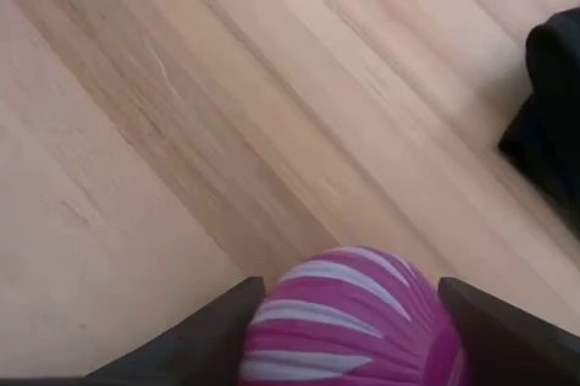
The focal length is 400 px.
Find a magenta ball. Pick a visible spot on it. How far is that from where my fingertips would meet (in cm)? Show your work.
Where the fingertips would meet: pixel (358, 289), depth: about 10.9 cm
Magenta ball: pixel (353, 373), depth: about 7.3 cm
Ahead = object depth - fingertip depth = 7.3 - 10.9 = -3.6 cm
Right of the fingertips: about -0.4 cm
Down from the fingertips: about 0.9 cm
Distance = sqrt(ahead^2 + right^2 + down^2) = sqrt((-3.6)^2 + (-0.4)^2 + 0.9^2) = 3.7 cm
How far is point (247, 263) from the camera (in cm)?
10.9
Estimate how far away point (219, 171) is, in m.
0.113
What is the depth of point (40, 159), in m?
0.102
